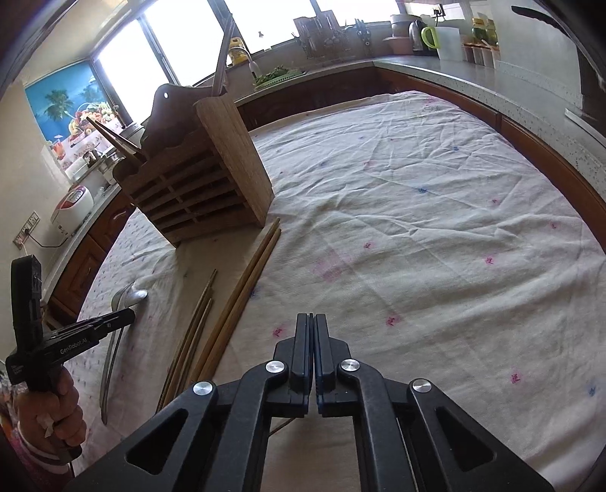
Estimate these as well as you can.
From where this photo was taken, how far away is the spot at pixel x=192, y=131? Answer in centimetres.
15.3 cm.
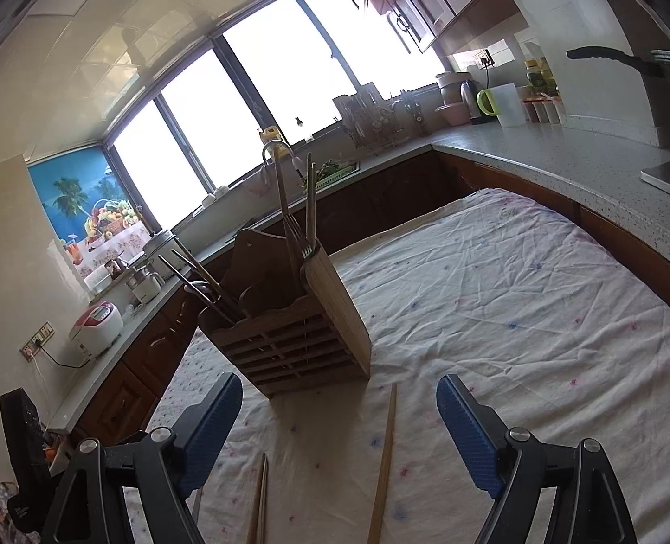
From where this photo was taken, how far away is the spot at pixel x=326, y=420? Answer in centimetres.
25.9 cm.
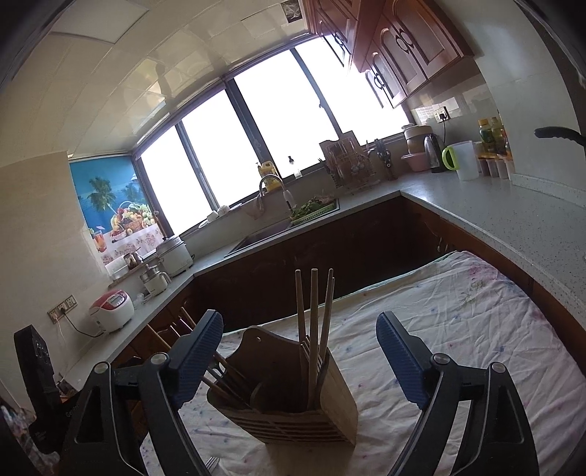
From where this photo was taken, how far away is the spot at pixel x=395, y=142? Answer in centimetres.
136.2 cm.
